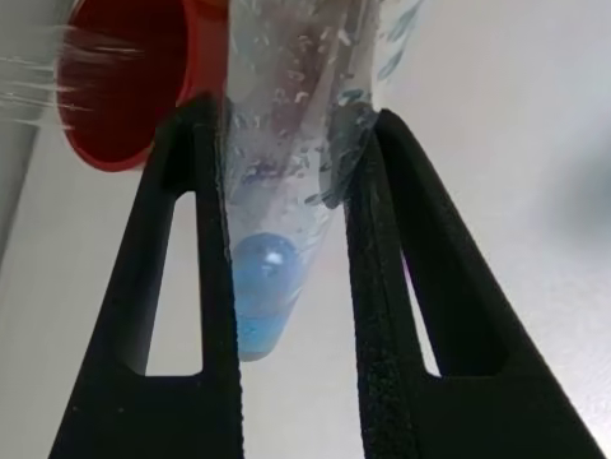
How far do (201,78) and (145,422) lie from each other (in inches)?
8.31

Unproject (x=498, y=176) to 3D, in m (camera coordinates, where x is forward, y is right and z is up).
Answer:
(0.303, 0.068, 0.020)

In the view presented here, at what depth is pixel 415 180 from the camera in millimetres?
112

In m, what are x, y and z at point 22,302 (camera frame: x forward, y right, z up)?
(0.488, -0.173, -0.045)

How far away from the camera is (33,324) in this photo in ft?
1.572

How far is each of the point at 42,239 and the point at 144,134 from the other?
0.186m

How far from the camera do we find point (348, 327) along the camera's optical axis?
341mm

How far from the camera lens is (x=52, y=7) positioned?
470 millimetres

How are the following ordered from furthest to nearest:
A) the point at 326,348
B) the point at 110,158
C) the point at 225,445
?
the point at 326,348 > the point at 110,158 > the point at 225,445

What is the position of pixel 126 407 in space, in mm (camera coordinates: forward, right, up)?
(80, -18, -17)

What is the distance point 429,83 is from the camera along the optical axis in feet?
1.051

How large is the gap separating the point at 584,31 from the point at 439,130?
2.44 inches

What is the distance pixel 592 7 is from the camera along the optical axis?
28.3 cm

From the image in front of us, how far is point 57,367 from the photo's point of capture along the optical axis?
46.3cm

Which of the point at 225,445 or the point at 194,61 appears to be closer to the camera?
the point at 225,445

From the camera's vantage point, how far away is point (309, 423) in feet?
1.159

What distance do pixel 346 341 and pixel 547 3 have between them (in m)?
0.150

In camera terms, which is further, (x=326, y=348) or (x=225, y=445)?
(x=326, y=348)

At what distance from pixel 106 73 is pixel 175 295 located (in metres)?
0.123

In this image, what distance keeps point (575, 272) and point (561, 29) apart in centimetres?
8.2

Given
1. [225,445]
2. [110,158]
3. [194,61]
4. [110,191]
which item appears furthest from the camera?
[110,191]

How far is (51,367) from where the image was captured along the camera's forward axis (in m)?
0.466

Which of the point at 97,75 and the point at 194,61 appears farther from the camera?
the point at 97,75
